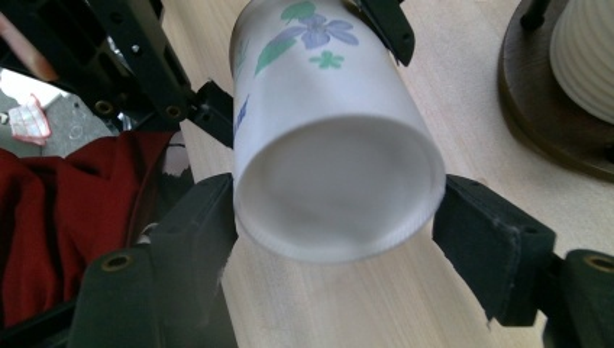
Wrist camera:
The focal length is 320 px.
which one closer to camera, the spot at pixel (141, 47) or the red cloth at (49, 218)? The spot at pixel (141, 47) is closer.
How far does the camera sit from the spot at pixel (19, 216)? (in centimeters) The spot at pixel (19, 216) sits about 26.6 cm away.
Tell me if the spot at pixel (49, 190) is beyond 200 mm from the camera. yes
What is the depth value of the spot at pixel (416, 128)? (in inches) It's about 2.9 in away.
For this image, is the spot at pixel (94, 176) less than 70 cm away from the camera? yes
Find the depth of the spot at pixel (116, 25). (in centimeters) The spot at pixel (116, 25) sits about 9.0 cm away.
